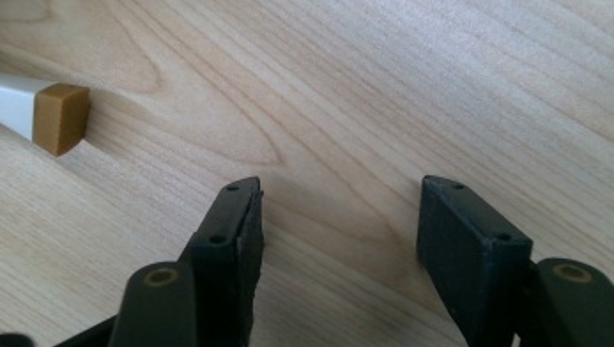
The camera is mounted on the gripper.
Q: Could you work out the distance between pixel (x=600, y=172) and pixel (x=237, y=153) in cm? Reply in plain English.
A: roughly 10.1 cm
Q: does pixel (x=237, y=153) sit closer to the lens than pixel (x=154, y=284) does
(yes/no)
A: no
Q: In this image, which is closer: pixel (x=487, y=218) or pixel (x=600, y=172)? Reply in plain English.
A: Going with pixel (x=487, y=218).
